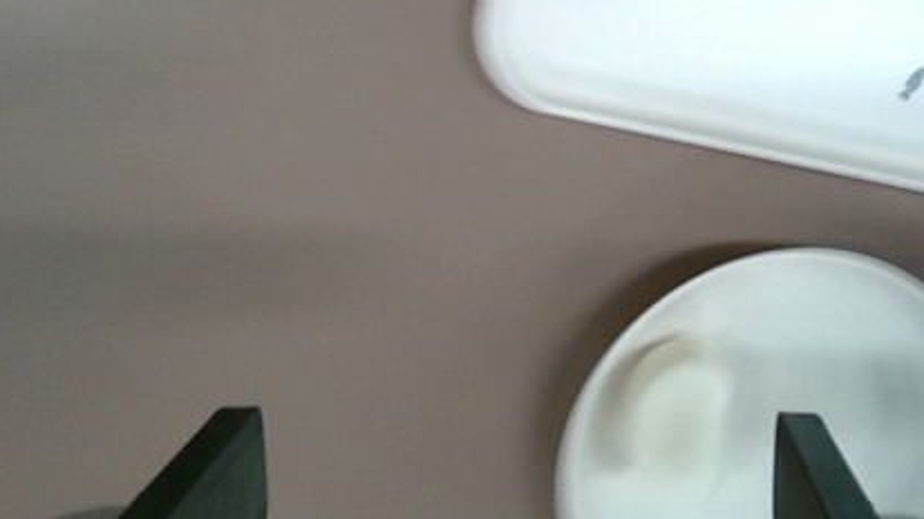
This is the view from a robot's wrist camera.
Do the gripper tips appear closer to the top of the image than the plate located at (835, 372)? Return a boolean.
False
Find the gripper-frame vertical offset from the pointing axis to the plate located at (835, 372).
2.7 inches down
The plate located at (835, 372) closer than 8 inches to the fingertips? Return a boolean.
False
